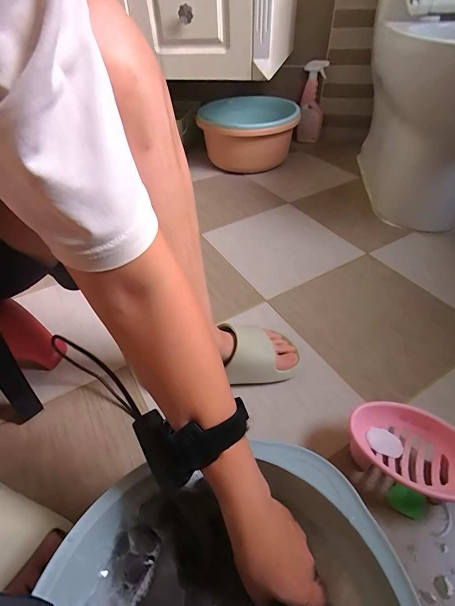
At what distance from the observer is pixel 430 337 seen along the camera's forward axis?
57.5 centimetres

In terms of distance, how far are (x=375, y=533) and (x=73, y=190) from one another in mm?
360

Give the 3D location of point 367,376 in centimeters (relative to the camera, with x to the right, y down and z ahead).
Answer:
(23.1, 12.1, 52.6)

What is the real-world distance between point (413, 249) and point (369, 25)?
26.74 inches

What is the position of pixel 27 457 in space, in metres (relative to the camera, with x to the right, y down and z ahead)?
(-0.283, 0.218, 0.450)

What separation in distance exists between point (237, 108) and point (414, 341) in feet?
3.149

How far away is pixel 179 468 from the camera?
27.2cm

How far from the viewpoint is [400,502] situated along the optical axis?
396mm

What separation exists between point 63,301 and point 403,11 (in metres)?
1.052

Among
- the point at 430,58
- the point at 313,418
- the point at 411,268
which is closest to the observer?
the point at 313,418

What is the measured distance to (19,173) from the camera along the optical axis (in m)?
0.162

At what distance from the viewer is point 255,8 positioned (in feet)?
2.206

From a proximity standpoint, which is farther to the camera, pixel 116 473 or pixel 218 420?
pixel 116 473

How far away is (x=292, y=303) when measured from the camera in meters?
0.653

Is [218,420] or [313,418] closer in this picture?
[218,420]

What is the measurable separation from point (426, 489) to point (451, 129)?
74.8cm

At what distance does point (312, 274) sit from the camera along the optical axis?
2.385 ft

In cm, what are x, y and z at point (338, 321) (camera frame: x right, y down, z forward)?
(21.5, 3.6, 61.5)

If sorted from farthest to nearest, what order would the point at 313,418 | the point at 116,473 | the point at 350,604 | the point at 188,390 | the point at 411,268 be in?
the point at 411,268 > the point at 313,418 > the point at 116,473 > the point at 350,604 > the point at 188,390

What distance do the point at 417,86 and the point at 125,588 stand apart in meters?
0.938

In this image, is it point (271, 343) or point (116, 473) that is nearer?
point (116, 473)

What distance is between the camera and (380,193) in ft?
4.213

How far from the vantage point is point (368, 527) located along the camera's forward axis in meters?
0.288
